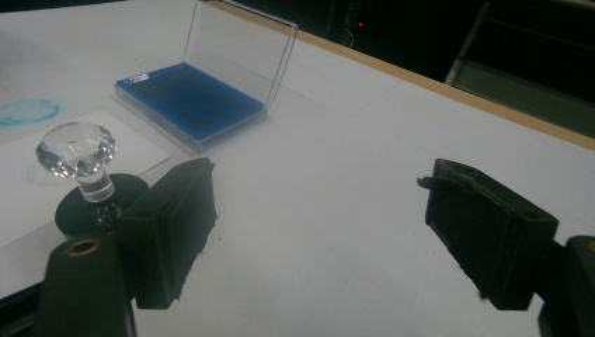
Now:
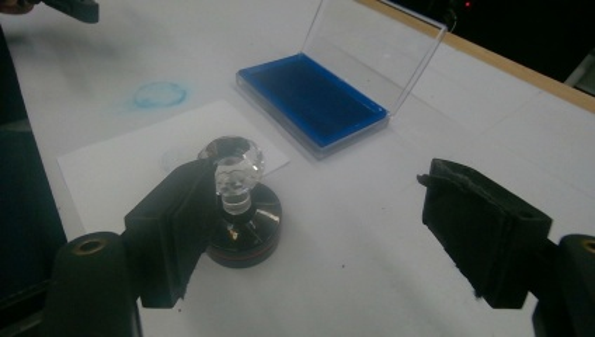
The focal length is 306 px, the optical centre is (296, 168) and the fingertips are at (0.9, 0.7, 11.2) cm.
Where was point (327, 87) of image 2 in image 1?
[207, 89]
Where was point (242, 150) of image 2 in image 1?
[85, 135]
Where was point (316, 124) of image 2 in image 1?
[194, 121]
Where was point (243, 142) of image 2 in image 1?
[88, 128]
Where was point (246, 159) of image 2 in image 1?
[92, 140]
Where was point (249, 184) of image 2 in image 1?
[104, 169]
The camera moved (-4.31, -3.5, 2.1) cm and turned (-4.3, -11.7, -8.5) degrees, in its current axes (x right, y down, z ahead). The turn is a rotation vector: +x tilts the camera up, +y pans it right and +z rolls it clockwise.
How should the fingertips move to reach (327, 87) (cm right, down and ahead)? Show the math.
In image 1: (207, 89)
Lens distortion: small
With the camera's turn undone = (207, 89) rotated by (4.3, 11.7, 8.5) degrees = (284, 59)
Shift in x = 284 - 327 = -43 px
Pixels from centre = 284 - 296 = -12 px
Depth = (focal length · move right - pixels from centre · move ahead) / shift = (306 · (-4.31) - (-12) · 2.1) / (-43) = (-1318.86 - (-25.2)) / (-43) = -1293.66 / (-43) = 30.1 cm
Right of the camera = (x - centre x) · depth / focal length = (327 - 296) · 30.1 / 306 = 3.0 cm
Down from the camera = (y - centre y) · depth / focal length = (87 - 168) · 30.1 / 306 = -8.0 cm
From the fingertips = (right, down, depth) - fingertips = (3.0, -8.0, 30.1) - (0.9, 0.7, 11.2) = (2.1, -8.7, 18.9) cm
Between the fingers? no
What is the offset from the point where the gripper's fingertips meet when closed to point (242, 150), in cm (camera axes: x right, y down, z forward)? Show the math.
In image 1: (85, 135)
Lens distortion: small
With the camera's turn undone = (85, 135) rotated by (4.3, 11.7, 8.5) degrees = (172, 93)
Shift in x = 172 - 242 = -70 px
Pixels from centre = 172 - 296 = -124 px
Depth = (focal length · move right - pixels from centre · move ahead) / shift = (306 · (-4.31) - (-124) · 2.1) / (-70) = (-1318.86 - (-260.4)) / (-70) = -1058.46 / (-70) = 15.1 cm
Right of the camera = (x - centre x) · depth / focal length = (242 - 296) · 15.1 / 306 = -2.7 cm
Down from the camera = (y - centre y) · depth / focal length = (150 - 168) · 15.1 / 306 = -0.9 cm
From the fingertips = (right, down, depth) - fingertips = (-2.7, -0.9, 15.1) - (0.9, 0.7, 11.2) = (-3.6, -1.6, 3.9) cm
Between the fingers? no
